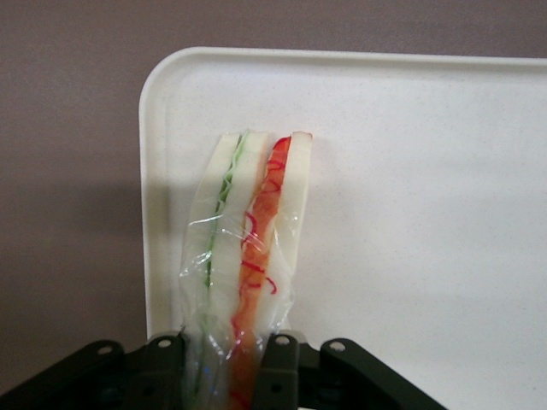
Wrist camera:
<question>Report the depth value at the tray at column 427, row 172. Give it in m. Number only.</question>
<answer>0.188</answer>
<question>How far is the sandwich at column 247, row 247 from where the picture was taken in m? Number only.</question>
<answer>0.148</answer>
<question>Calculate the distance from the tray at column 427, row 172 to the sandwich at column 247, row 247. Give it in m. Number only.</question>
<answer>0.113</answer>
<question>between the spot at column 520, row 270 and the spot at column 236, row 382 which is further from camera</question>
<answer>spot at column 520, row 270</answer>
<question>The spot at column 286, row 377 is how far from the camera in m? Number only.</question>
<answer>0.092</answer>
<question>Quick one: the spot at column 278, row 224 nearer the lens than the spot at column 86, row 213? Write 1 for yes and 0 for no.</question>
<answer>1</answer>
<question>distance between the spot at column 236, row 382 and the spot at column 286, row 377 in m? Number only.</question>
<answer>0.014</answer>
